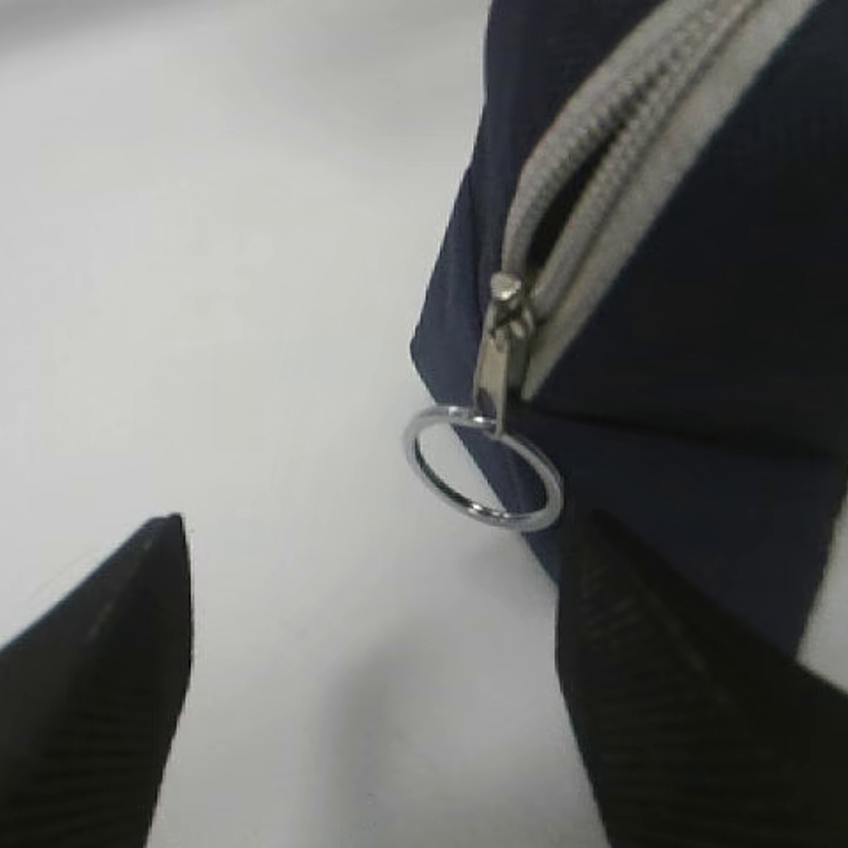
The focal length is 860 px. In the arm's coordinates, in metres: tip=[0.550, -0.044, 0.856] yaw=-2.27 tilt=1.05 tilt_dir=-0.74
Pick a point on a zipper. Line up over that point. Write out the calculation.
Zipper: at (658, 98)
Going straight down, the gripper lands at: (337, 744)
Error right in the image ≈ 0.027 m
Error up in the image ≈ 0.033 m
Image right, in the arm's axes = (cos(yaw), sin(yaw)) = (cos(-2.27), sin(-2.27)) = (-0.644, -0.765)
Image up, in the arm's axes = (-sin(yaw), cos(yaw)) = (0.765, -0.644)
Move = error right · image right + error up · image up = 0.027 · (-0.644, -0.765) + 0.033 · (0.765, -0.644) = (0.008, -0.042) m
Target = tip + move = (0.550, -0.044) + (0.008, -0.042) = (0.558, -0.086) m
Distance to move = √(0.008² + (-0.042)²) = 0.043 m
Lined up before the move (within 0.02 m)? 0.043 ≥ 0.02, so no
